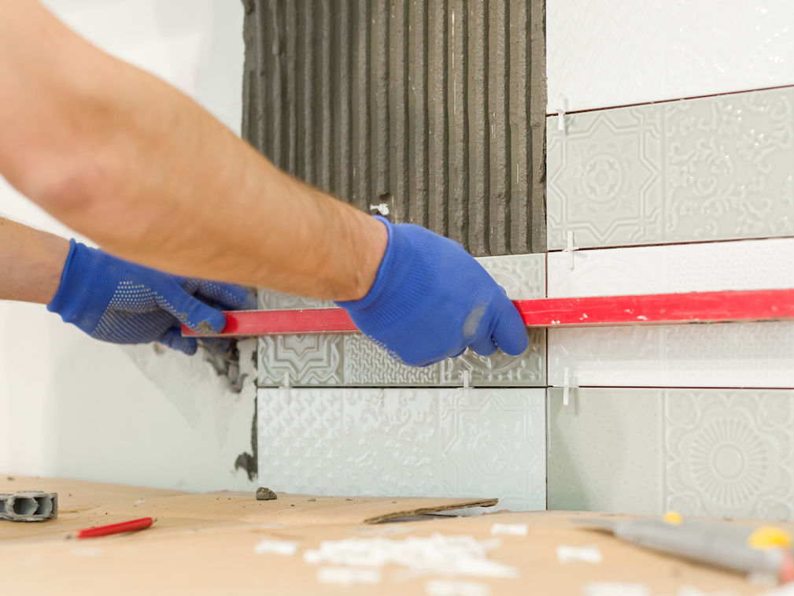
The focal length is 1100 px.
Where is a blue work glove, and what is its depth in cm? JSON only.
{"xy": [141, 301], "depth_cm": 101.1}
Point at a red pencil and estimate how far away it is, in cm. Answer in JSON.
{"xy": [114, 528], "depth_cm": 76.4}
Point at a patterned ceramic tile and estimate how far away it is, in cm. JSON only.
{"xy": [392, 373], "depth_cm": 100.1}
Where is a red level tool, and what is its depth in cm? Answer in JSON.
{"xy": [585, 312], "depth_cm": 87.0}
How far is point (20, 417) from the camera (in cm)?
123.1
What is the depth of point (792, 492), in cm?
84.4
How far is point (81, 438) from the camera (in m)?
1.19
